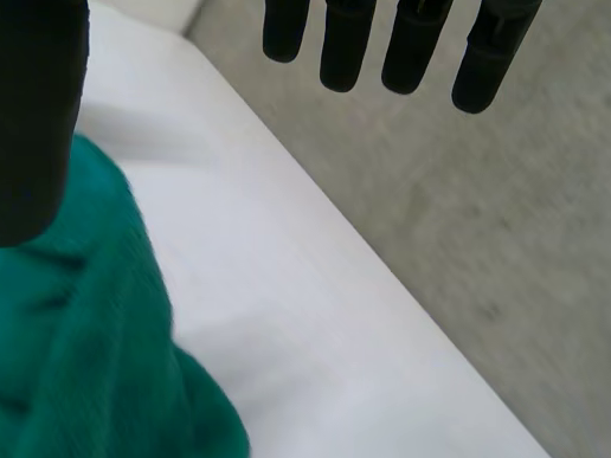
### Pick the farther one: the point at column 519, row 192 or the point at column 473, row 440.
The point at column 519, row 192.

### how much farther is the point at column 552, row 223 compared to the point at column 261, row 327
0.171 m.

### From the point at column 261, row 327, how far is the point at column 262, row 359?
0.037 m.

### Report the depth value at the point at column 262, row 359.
0.413 m.

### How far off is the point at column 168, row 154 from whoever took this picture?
0.559 m.

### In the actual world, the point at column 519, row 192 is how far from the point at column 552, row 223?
0.055 m.

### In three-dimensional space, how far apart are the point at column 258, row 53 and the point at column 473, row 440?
0.703 m.

